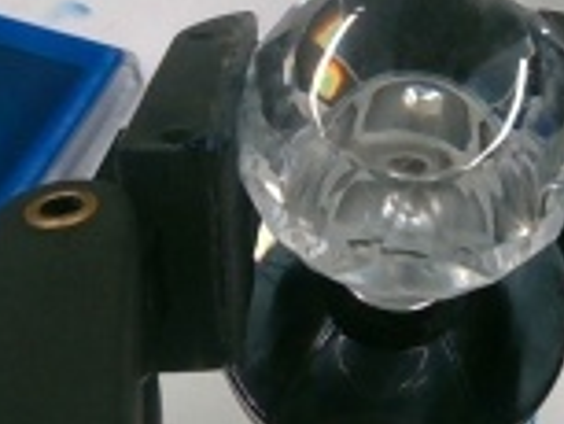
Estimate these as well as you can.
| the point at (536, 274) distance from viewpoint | 0.10 m |
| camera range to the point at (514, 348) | 0.10 m |
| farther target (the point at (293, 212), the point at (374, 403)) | The point at (374, 403) |
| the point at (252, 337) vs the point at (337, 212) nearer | The point at (337, 212) |
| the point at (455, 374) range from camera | 0.11 m |
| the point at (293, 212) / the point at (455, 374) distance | 0.04 m |
